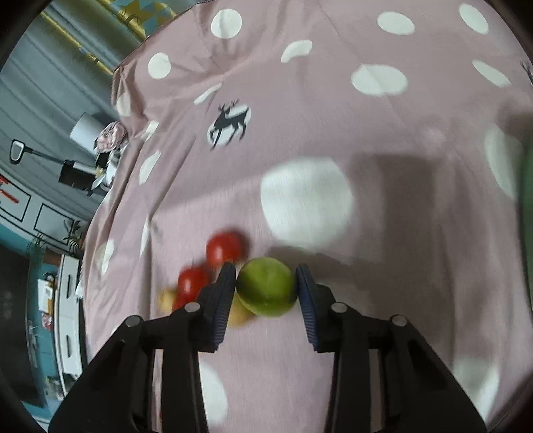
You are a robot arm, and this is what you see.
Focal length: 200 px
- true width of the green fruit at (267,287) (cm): 3.3
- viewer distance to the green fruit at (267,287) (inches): 3.9
